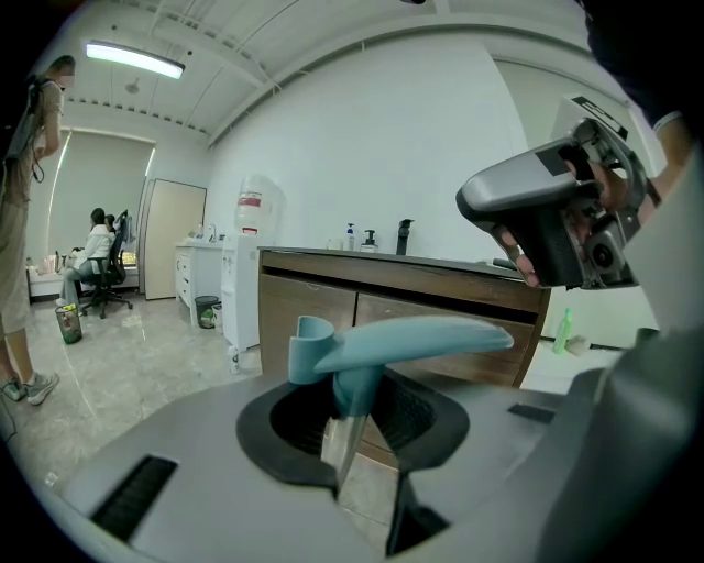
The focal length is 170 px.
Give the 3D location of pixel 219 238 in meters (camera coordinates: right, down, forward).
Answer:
(-1.417, -0.453, 1.478)

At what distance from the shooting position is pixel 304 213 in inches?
42.19

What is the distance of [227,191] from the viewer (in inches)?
66.85

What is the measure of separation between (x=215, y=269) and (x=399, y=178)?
182.1 cm

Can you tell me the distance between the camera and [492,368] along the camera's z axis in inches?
9.84

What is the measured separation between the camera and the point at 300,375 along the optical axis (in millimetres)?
74

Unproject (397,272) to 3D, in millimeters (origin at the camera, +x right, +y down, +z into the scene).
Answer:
(93, -16, 328)

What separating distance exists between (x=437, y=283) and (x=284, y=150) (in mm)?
1614

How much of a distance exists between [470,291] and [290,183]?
1339mm

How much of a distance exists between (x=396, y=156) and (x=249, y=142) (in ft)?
6.34

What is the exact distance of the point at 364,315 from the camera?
1.232 feet

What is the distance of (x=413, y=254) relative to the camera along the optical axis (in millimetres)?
769

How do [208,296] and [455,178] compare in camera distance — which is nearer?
[455,178]

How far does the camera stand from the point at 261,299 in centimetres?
55.4

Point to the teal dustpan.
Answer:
(408,340)

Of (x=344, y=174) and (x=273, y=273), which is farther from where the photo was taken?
(x=344, y=174)

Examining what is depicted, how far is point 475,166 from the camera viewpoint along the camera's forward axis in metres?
0.59

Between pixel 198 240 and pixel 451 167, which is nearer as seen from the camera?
pixel 451 167
